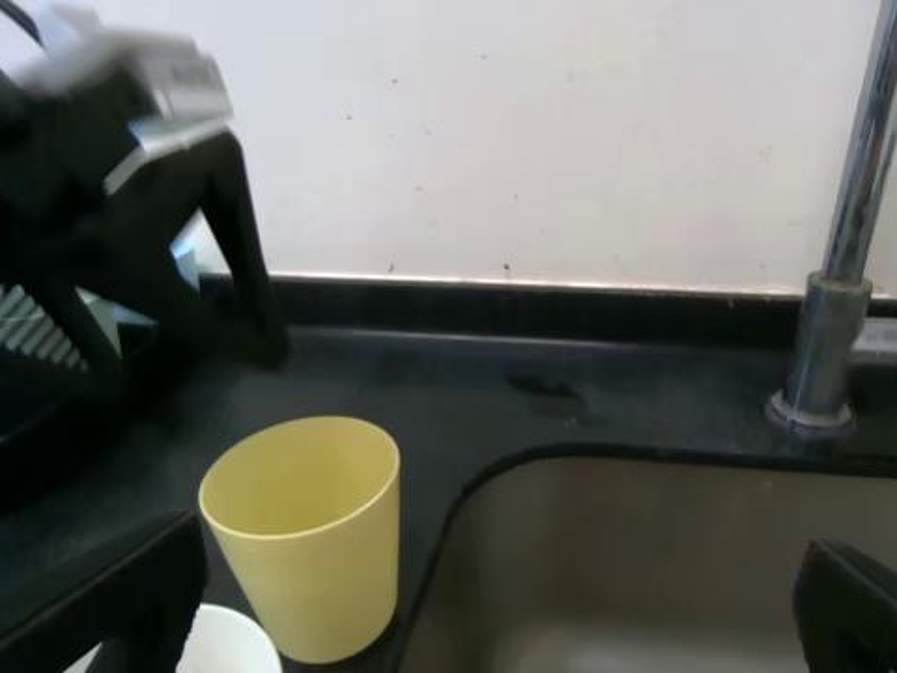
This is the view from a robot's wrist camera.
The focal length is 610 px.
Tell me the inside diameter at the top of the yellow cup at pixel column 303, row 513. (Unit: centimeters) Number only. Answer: 7.0
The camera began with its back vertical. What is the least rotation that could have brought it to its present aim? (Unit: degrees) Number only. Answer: 27
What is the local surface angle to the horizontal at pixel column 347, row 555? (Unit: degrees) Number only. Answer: 89
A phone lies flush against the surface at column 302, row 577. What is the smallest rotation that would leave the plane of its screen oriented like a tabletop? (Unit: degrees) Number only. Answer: 90
